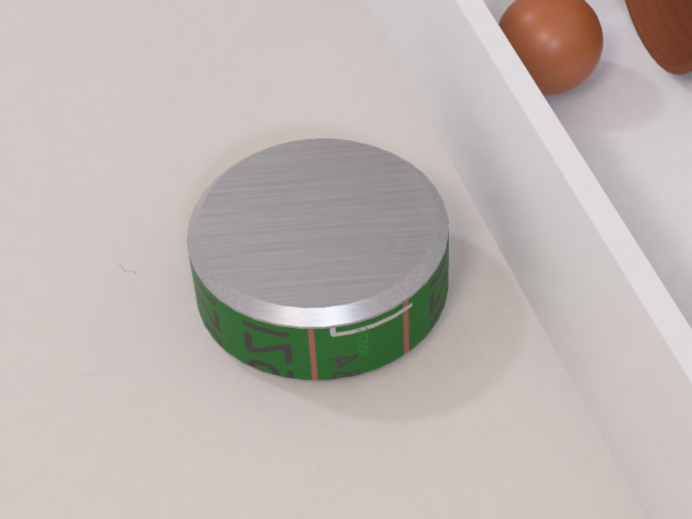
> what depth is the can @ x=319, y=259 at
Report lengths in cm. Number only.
49.3
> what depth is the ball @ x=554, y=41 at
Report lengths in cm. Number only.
56.1
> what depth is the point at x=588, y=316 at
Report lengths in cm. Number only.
46.8
